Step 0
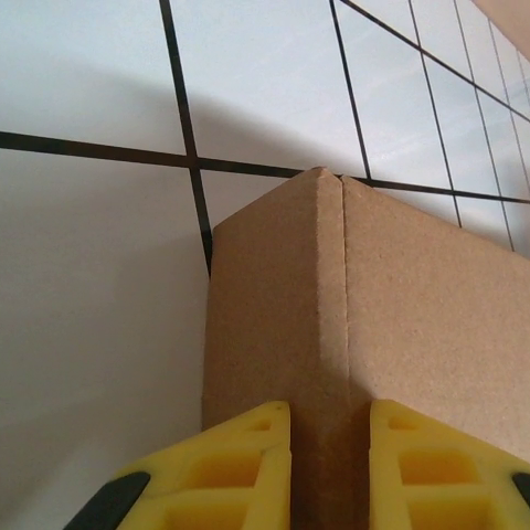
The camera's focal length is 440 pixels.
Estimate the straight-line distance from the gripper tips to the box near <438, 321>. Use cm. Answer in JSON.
{"estimate_cm": 4.5}

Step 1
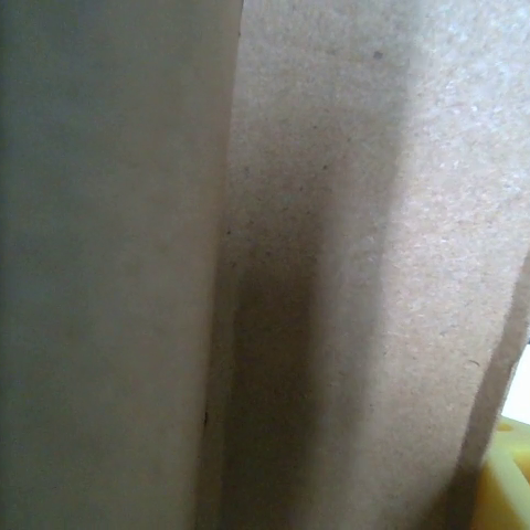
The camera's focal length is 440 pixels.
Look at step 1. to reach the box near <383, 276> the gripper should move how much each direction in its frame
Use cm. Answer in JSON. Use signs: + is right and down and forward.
{"right_cm": 0.8, "down_cm": -4.6, "forward_cm": -1.8}

